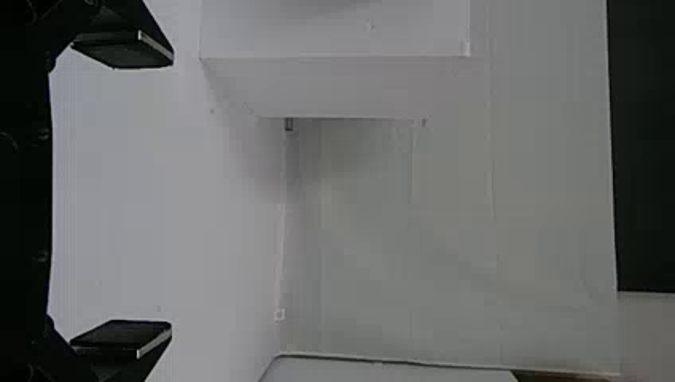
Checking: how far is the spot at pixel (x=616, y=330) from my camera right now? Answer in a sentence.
The depth of the spot at pixel (x=616, y=330) is 96 centimeters.
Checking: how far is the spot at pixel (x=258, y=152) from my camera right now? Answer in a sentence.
The depth of the spot at pixel (x=258, y=152) is 81 centimeters.
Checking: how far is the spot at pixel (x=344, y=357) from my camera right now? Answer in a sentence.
The depth of the spot at pixel (x=344, y=357) is 99 centimeters.
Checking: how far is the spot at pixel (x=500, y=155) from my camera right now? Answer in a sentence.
The depth of the spot at pixel (x=500, y=155) is 102 centimeters.
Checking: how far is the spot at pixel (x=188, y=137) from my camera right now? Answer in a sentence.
The depth of the spot at pixel (x=188, y=137) is 50 centimeters.
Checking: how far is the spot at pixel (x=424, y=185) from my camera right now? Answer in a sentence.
The depth of the spot at pixel (x=424, y=185) is 102 centimeters.
